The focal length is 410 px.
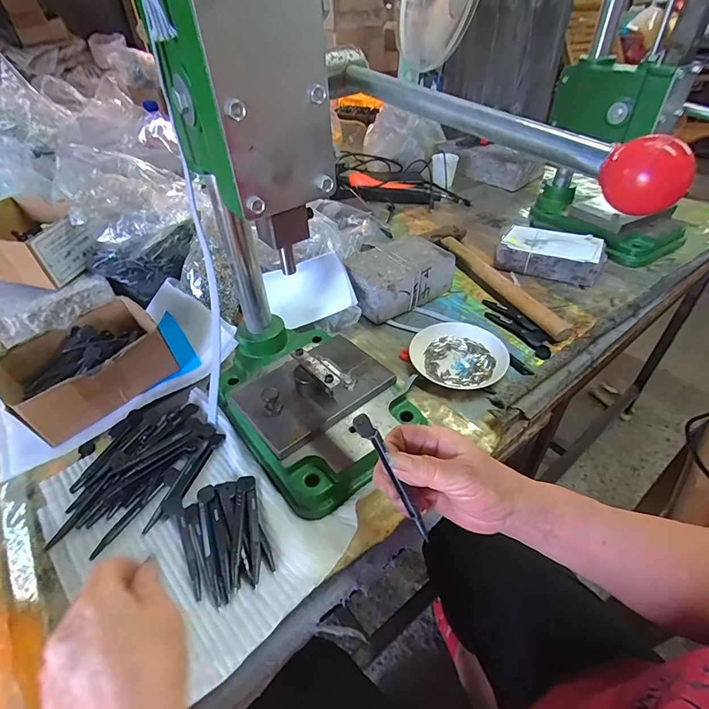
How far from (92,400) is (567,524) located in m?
0.472

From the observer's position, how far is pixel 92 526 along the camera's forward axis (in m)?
0.375

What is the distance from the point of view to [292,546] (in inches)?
13.85

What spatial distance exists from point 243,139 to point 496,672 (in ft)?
1.870

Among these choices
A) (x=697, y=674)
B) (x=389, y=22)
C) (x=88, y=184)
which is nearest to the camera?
(x=697, y=674)

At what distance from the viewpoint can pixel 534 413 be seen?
0.468 meters

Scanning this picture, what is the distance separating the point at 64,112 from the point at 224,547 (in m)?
1.144

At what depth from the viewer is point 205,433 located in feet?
1.457

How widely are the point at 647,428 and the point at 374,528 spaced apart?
3.175 ft

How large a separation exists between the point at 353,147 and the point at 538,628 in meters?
1.121

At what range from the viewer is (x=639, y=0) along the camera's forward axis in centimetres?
167.4

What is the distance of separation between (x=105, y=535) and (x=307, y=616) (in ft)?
0.641

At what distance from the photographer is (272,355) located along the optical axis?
0.500 metres

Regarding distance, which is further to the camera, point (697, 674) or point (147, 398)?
point (147, 398)

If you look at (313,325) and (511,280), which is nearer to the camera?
(313,325)

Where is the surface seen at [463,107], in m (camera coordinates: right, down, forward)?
(0.066, -0.149, 0.246)

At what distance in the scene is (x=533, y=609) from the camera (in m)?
0.466

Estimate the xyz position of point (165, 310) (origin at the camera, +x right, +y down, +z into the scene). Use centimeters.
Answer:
(-26.4, -6.1, 57.2)

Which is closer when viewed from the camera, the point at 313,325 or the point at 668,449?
the point at 313,325

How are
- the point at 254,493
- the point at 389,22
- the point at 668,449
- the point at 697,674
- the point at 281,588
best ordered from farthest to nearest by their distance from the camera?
the point at 389,22 → the point at 668,449 → the point at 254,493 → the point at 281,588 → the point at 697,674

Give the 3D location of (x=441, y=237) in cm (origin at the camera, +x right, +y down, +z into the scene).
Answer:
(15.1, -20.5, 71.6)

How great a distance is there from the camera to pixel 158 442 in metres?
0.426

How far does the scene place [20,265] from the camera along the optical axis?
51.4 cm
